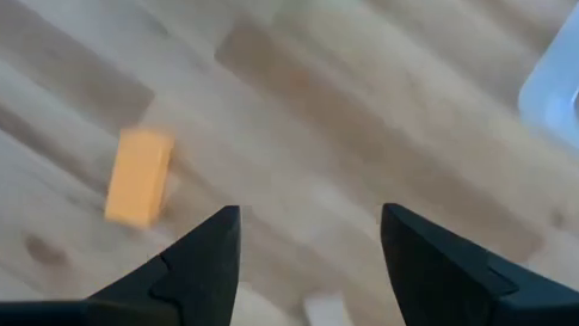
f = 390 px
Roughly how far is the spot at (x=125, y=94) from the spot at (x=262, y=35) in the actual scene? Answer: 10.9 centimeters.
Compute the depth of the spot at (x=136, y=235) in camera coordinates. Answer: 29.6 centimeters.
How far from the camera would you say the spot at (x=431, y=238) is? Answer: 8.3 centimeters.
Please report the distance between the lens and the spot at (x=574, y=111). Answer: 29.3 centimeters.
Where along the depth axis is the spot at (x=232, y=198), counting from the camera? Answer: 29.5 centimeters.
